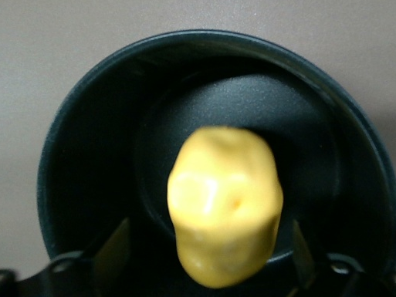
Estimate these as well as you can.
### What's the minimum gripper opening that fits around the potato at (225, 202)?
About 5.7 cm.

### Along its longest axis, how long is the potato at (225, 202)?
About 8.1 cm.

### The potato at (225, 202) is how far from the camera?
About 14.0 cm.

